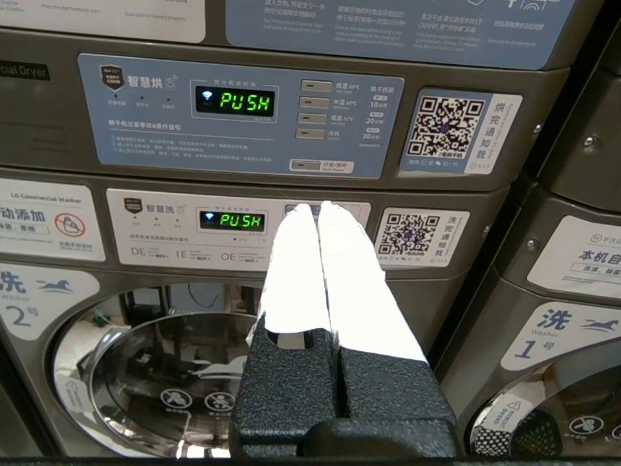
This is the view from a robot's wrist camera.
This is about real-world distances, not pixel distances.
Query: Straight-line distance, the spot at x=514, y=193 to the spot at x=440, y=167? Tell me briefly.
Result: Just about 14.4 cm.
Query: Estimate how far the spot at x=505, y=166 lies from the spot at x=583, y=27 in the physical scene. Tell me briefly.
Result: Straight line: 13.7 cm.
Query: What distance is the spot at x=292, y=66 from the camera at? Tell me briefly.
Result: It's roughly 35.9 cm from the lens.
